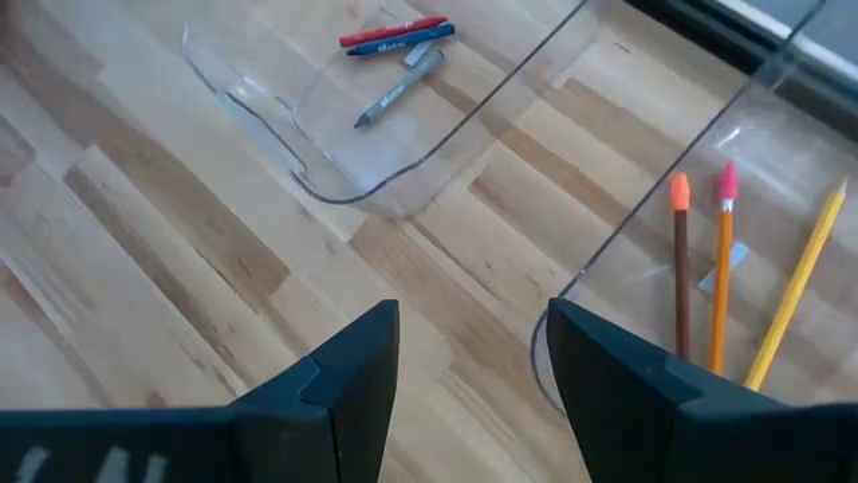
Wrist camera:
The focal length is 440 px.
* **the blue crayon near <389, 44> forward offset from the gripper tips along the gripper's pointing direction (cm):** 28.6
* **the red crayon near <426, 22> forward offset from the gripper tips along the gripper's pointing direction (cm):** 28.6
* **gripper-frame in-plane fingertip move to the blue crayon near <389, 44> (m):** left by 0.050, up by 0.082
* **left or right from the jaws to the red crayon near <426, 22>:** left
